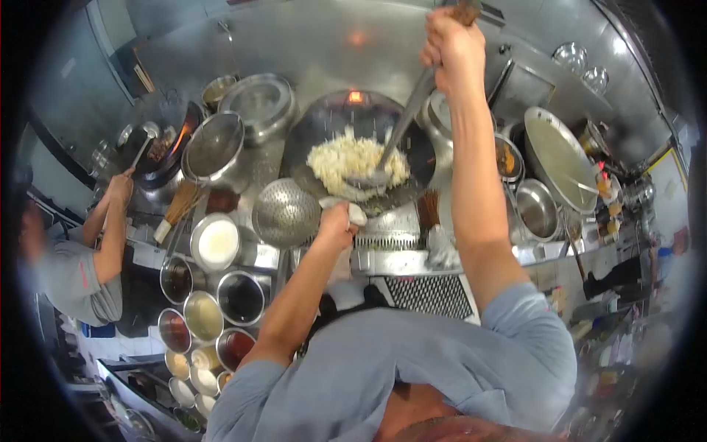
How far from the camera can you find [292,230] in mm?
733

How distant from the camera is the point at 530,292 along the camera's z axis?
19.1 centimetres

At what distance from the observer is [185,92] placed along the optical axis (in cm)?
71.0

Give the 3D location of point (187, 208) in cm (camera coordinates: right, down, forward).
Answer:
(-66.6, 3.4, 68.2)

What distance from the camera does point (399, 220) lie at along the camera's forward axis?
81.7 cm

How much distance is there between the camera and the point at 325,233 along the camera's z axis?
1.329 feet

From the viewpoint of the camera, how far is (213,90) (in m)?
0.84

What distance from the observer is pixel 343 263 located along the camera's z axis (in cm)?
65.9

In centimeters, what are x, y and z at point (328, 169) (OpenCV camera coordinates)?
(-9.6, -8.8, 65.4)

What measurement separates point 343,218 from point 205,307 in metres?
0.59

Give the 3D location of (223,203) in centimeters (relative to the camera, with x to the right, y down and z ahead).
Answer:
(-49.3, 1.4, 70.2)

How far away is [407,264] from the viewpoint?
68.4 cm

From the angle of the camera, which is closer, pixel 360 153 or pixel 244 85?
pixel 360 153

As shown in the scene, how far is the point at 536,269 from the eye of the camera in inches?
59.13

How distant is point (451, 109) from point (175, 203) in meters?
0.94

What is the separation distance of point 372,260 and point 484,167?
500 mm

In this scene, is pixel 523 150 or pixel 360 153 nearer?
pixel 360 153

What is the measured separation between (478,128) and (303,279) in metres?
0.35

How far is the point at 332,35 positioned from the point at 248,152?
661 millimetres

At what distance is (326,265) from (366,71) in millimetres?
974
